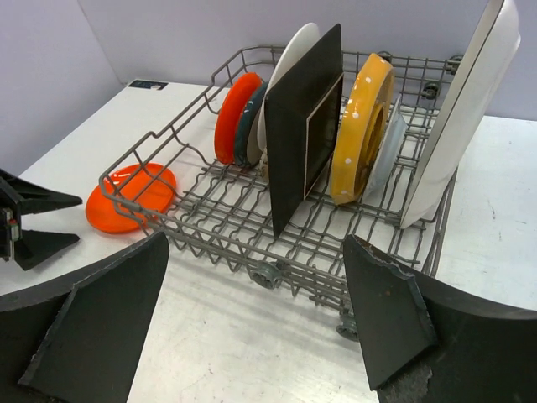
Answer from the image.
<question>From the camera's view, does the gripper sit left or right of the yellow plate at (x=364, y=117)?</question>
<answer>left</answer>
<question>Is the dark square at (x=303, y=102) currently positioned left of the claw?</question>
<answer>no</answer>
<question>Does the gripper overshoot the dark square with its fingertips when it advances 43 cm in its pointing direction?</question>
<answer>yes</answer>
